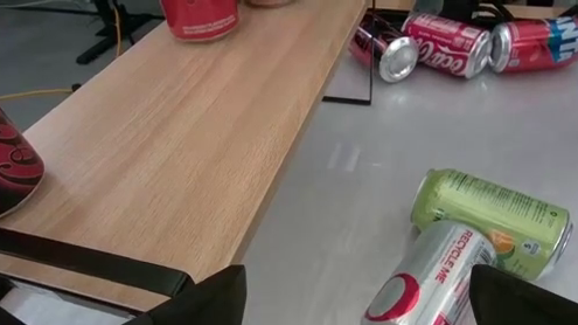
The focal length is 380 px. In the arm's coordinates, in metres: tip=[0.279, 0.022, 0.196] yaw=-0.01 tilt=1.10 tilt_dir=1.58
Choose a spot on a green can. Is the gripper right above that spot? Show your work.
Green can: at (524, 223)
Spot straight below the gripper: below the image
Error right in the image ~ 0.146 m
Error up in the image ~ 0.135 m
Image right, in the arm's axes = (cos(yaw), sin(yaw)) = (cos(-0.01), sin(-0.01)) = (1.000, -0.010)
Image up, in the arm's axes = (-sin(yaw), cos(yaw)) = (0.010, 1.000)
Move = error right * image right + error up * image up = 0.146 * (1.000, -0.010) + 0.135 * (0.010, 1.000) = (0.147, 0.134) m
Goal = tip + move = (0.279, 0.022) + (0.147, 0.134) = (0.426, 0.156) m
Length of the move = sqrt(0.147**2 + 0.134**2) = 0.199 m
Lined up (within 0.02 m)? 0.199 >= 0.02, so no
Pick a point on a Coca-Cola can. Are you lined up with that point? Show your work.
Coca-Cola can: at (422, 302)
Spot straight below the gripper: below the image
Error right in the image ~ 0.053 m
Error up in the image ~ 0.069 m
Image right, in the arm's axes = (cos(yaw), sin(yaw)) = (cos(-0.01), sin(-0.01)) = (1.000, -0.010)
Image up, in the arm's axes = (-sin(yaw), cos(yaw)) = (0.010, 1.000)
Move = error right * image right + error up * image up = 0.053 * (1.000, -0.010) + 0.069 * (0.010, 1.000) = (0.054, 0.068) m
Goal = tip + move = (0.279, 0.022) + (0.054, 0.068) = (0.333, 0.090) m
Length of the move = sqrt(0.054**2 + 0.068**2) = 0.087 m
Lined up (within 0.02 m)? 0.087 >= 0.02, so no
